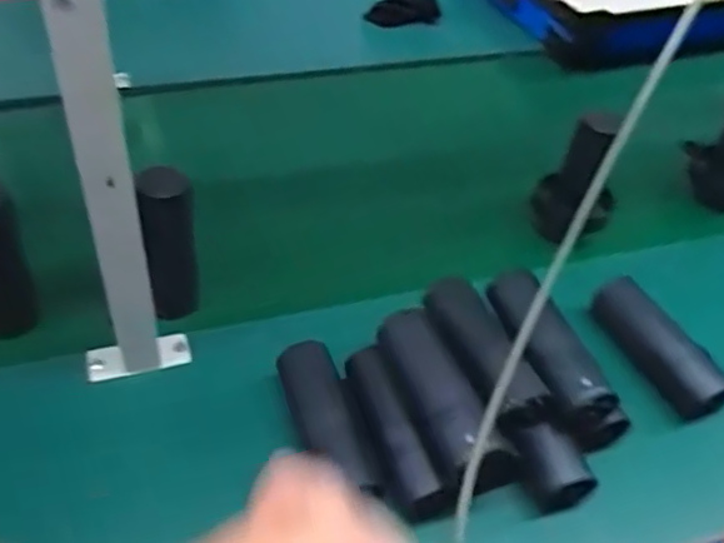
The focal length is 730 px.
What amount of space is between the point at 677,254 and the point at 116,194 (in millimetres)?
750

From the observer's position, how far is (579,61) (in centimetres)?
129.5

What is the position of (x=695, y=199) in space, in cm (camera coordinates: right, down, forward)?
(47.4, -10.2, 106.6)

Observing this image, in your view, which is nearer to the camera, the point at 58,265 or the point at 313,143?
the point at 58,265

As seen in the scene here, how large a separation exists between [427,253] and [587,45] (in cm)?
56.2

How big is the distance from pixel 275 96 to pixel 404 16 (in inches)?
11.78

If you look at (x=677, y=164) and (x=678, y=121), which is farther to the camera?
(x=678, y=121)

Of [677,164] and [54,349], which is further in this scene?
[677,164]

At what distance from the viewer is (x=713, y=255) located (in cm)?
103.7

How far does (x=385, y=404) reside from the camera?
678mm

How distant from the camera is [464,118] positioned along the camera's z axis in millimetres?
1375

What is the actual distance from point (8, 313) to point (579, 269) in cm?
65.0

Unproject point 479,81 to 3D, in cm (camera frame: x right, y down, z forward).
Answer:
(21.0, -34.0, 132.7)

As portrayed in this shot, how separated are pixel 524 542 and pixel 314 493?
3.337 ft

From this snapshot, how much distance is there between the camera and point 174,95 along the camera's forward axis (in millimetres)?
1109

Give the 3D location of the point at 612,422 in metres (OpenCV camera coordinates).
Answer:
(0.231, 0.140, 0.691)

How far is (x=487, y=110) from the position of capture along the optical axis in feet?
4.478

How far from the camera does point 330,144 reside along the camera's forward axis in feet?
4.452

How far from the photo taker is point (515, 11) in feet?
4.179

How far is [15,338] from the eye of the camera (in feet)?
2.473

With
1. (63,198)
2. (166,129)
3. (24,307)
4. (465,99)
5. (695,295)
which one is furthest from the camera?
(465,99)

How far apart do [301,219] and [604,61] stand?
674 millimetres

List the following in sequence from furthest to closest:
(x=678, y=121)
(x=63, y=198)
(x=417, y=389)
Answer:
(x=678, y=121)
(x=63, y=198)
(x=417, y=389)
